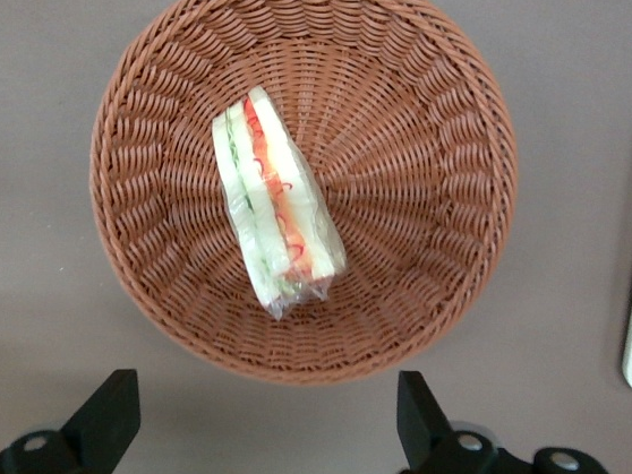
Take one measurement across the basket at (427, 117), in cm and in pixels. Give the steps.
Physical span: about 28.9 cm
Edges: (178, 2), (428, 343)
Span in the image = sqrt((428 - 178)^2 + (343 - 2)^2) = 423 px
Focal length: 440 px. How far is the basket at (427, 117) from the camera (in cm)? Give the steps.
Depth = focal length * physical span / span in the image = 440 * 28.9 / 423 = 30.1 cm
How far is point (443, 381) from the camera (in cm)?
40.0
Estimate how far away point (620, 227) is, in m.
0.36
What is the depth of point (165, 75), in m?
0.30
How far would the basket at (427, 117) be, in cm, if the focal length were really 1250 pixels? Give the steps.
Depth = focal length * physical span / span in the image = 1250 * 28.9 / 423 = 85.4 cm
